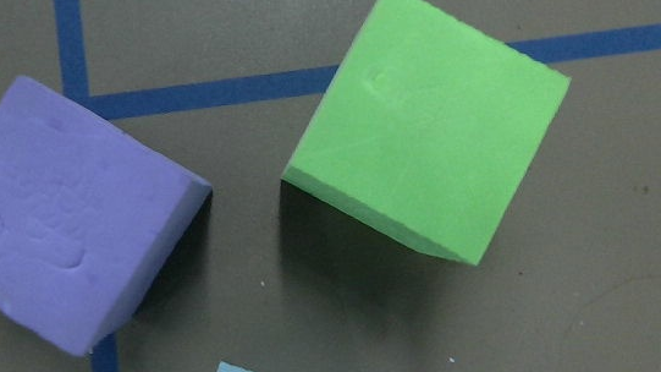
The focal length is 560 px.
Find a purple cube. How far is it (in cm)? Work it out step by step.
Pixel: (62, 219)
Opposite edges: (2, 311), (117, 127)
Apparent span = √((117 − 2)² + (311 − 127)²) = 217 px
Actual span ≈ 6.1 cm
Distance = focal length × actual span / apparent span = 560 × 6.1 / 217 = 15.7 cm
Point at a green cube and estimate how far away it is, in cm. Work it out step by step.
Pixel: (420, 141)
Opposite edges: (332, 79), (521, 179)
Apparent span = √((521 − 332)² + (179 − 79)²) = 214 px
Actual span ≈ 6.0 cm
Distance = focal length × actual span / apparent span = 560 × 6.0 / 214 = 15.7 cm
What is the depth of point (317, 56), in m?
0.220
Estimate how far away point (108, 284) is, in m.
0.159
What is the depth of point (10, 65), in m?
0.218
